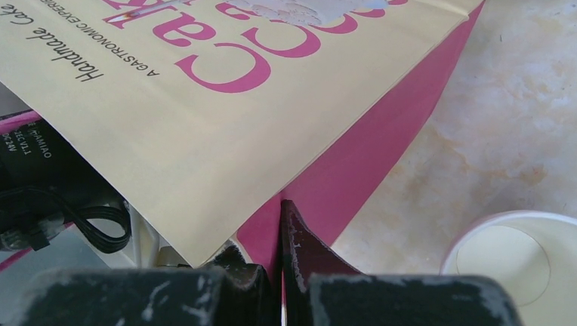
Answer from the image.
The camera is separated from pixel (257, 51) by 0.17 m.
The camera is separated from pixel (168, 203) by 0.10 m.
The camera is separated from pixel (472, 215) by 0.29 m.
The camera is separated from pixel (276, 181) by 0.12 m.
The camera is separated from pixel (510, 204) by 0.28 m.
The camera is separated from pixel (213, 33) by 0.18 m.
